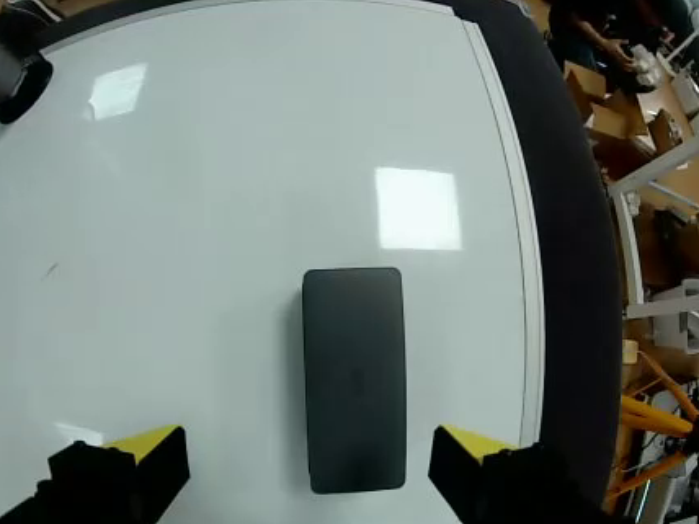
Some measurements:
- sensor-to-pixel (149, 250) distance: 19 centimetres
- true distance pixel (38, 190) to pixel (149, 250): 13 centimetres
- depth gap pixel (471, 80) vs pixel (332, 399): 10 centimetres
- pixel (38, 190) z distance from camera: 19 centimetres
- distance pixel (463, 113) to pixel (471, 80): 4 centimetres
- est. distance pixel (36, 211) to pixel (592, 400): 46 centimetres
